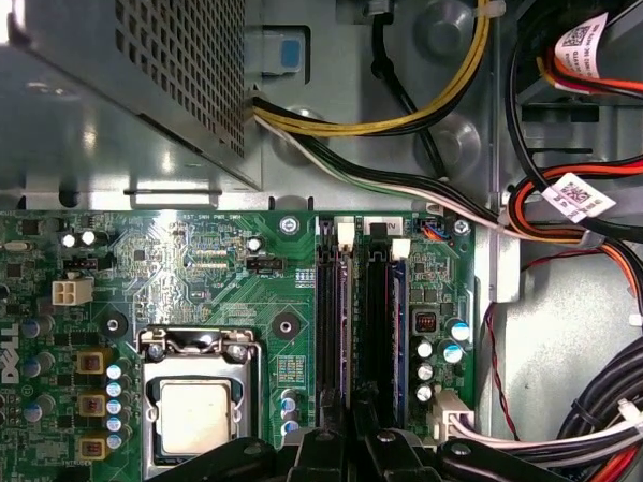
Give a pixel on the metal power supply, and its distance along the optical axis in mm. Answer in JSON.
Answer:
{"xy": [118, 64], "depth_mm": 60}

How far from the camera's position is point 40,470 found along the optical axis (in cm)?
18.4

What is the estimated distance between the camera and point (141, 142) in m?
0.086

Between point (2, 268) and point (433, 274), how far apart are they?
18.7cm

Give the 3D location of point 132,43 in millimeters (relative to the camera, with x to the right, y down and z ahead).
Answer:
(-29, -30, 64)

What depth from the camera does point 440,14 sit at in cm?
18.9

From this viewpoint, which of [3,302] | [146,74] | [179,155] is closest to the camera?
[146,74]

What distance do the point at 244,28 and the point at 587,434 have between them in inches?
7.00

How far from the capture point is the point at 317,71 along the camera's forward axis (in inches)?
7.51

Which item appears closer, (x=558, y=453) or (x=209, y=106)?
(x=209, y=106)

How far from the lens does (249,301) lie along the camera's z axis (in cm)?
18.2

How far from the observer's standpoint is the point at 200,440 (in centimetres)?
17.8

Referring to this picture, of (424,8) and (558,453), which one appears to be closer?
(558,453)

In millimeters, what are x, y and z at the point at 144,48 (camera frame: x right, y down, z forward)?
(-29, -31, 69)

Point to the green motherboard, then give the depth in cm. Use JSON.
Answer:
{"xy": [193, 268], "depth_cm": 18.2}

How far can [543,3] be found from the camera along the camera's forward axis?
0.164 m

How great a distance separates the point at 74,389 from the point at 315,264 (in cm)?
12.0

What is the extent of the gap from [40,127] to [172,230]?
0.111 meters

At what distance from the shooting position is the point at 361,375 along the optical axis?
16.5 cm
